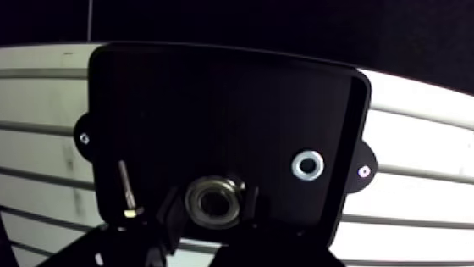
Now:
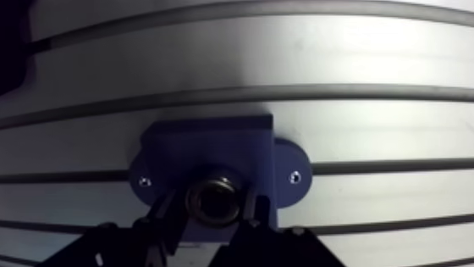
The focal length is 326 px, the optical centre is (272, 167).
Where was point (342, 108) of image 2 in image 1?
out of view
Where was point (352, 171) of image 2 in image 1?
out of view
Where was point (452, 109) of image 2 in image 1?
out of view
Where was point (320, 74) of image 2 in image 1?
out of view
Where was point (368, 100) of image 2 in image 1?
out of view
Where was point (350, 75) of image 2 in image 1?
out of view
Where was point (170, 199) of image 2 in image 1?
on the gripper
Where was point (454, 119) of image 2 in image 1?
out of view
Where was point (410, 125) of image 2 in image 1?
out of view
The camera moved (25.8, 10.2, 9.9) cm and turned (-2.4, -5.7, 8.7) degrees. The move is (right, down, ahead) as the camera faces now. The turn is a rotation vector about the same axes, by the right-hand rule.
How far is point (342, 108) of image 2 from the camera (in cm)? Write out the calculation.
In image 1: out of view, so can't triangulate
Depth ≈ 18.8 cm
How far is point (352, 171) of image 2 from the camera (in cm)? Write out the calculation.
In image 1: out of view, so can't triangulate
Depth ≈ 21.0 cm
